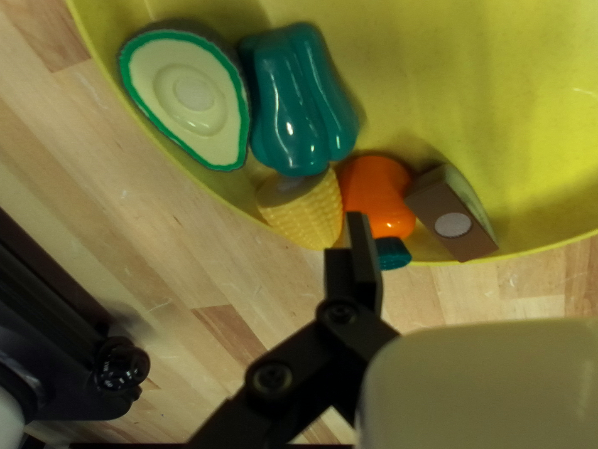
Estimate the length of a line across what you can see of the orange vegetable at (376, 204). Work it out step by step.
Physical size ≈ 3.7 cm
Edge pixels: (372, 155), (380, 237)
Size in the image = √((380 − 372)² + (237 − 155)²) = 82 px
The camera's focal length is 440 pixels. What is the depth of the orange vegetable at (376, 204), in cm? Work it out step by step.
Distance from the camera = focal length × physical size / size in the image = 440 × 3.7 / 82 = 19.9 cm
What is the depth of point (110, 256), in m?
0.292
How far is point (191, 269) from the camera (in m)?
0.290
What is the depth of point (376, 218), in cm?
19.1
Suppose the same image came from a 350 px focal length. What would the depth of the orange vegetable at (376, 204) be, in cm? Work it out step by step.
Distance from the camera = focal length × physical size / size in the image = 350 × 3.7 / 82 = 15.8 cm
